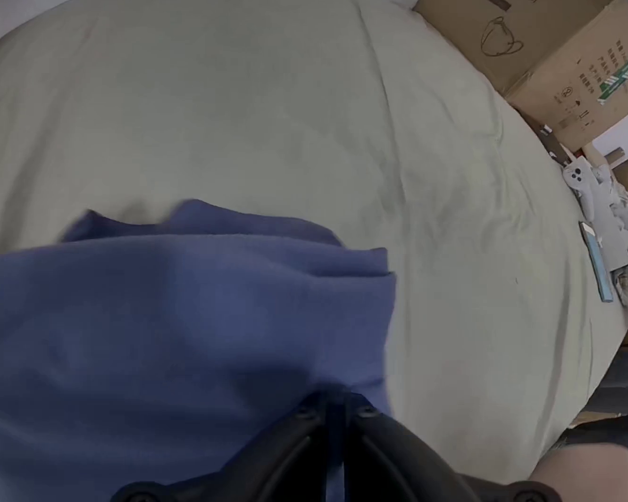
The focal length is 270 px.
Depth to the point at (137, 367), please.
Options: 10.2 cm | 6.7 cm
10.2 cm
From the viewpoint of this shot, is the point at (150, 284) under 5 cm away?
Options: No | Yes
No
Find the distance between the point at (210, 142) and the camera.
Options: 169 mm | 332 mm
169 mm
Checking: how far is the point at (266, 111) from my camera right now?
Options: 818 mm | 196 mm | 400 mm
196 mm
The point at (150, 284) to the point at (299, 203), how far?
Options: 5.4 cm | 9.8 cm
9.8 cm
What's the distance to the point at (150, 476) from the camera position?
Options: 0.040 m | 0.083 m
0.083 m
